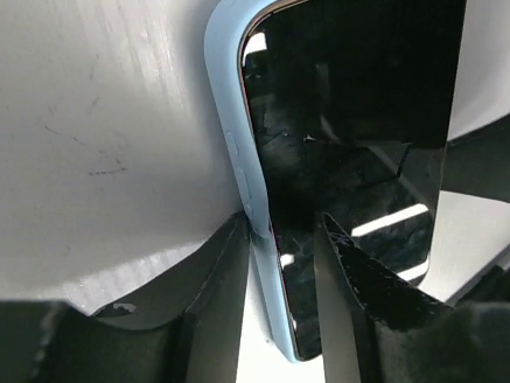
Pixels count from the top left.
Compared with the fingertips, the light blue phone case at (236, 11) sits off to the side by 9 millimetres to the left.
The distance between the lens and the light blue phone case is 102 millimetres.
